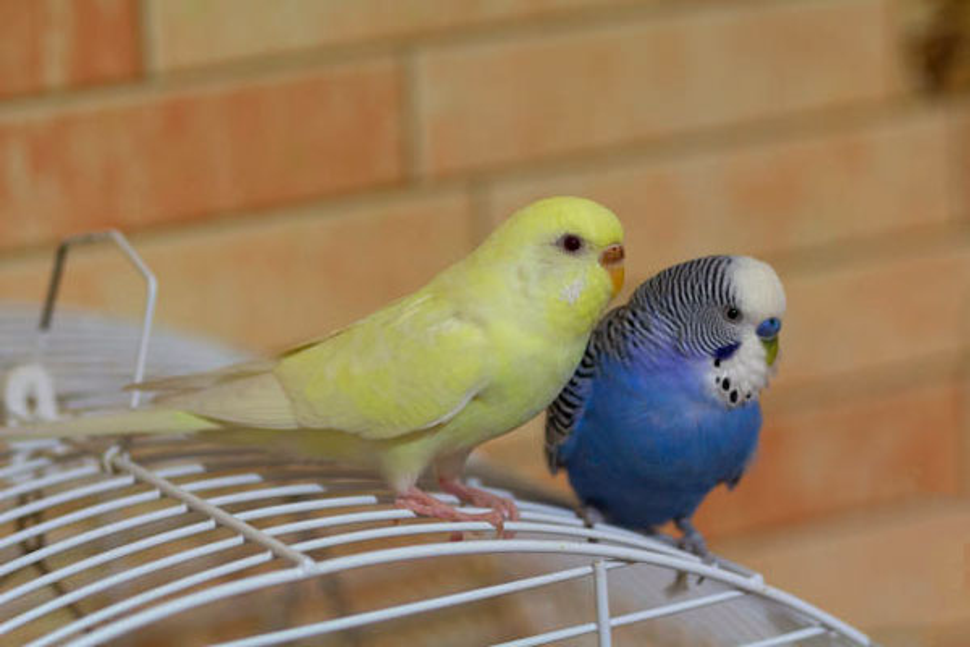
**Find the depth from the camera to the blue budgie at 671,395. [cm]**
49.8

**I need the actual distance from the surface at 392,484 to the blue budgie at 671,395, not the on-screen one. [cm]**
7.3

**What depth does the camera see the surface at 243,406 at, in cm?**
50.6

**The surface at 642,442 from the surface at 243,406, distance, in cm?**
10.0

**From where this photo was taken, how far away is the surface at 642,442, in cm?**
50.7

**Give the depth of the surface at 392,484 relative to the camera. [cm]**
50.4

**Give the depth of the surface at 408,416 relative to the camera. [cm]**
48.7

